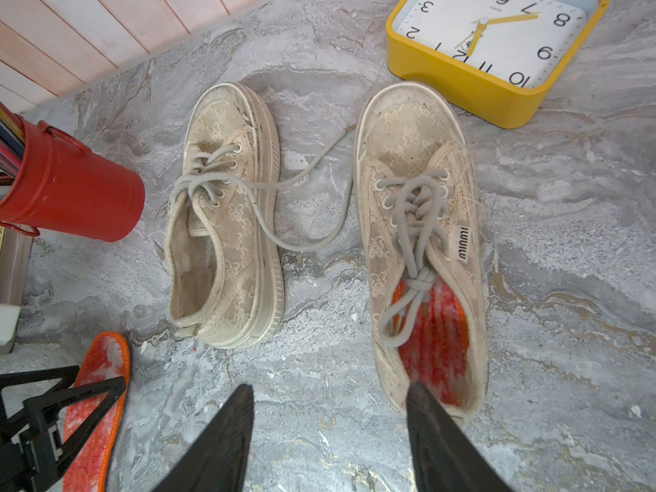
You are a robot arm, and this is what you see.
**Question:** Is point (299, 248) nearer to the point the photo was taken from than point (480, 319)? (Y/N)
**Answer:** N

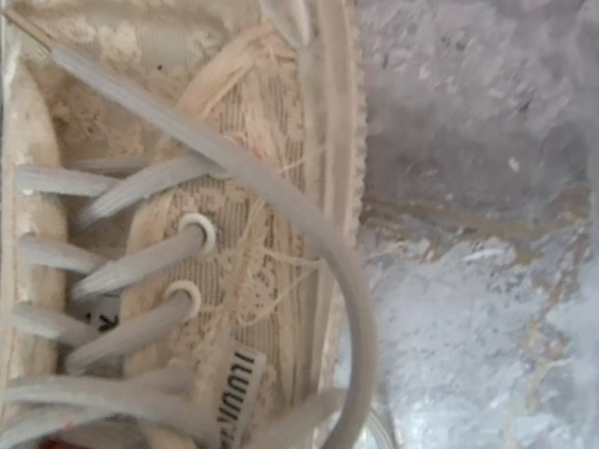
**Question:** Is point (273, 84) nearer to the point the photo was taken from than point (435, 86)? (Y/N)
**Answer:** Y

